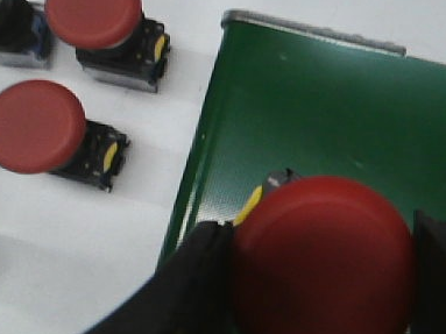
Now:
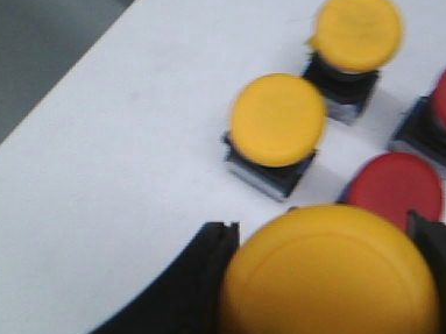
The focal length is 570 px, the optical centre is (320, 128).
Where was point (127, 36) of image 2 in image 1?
out of view
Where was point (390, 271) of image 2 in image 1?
moved
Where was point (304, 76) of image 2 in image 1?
out of view
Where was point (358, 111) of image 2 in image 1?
[38, 55]
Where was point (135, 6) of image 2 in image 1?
out of view
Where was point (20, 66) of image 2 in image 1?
out of view
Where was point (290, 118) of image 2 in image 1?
out of view
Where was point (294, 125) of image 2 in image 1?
out of view
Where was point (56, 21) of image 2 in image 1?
out of view
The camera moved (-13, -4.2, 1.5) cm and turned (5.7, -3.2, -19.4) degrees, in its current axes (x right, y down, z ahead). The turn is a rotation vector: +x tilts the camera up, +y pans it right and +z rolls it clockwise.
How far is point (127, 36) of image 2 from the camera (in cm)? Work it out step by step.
In image 1: out of view, so can't triangulate
Estimated depth ≈ 30.5 cm
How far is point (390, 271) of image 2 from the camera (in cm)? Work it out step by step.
In image 1: it moved, so can't triangulate
Estimated depth ≈ 10.0 cm
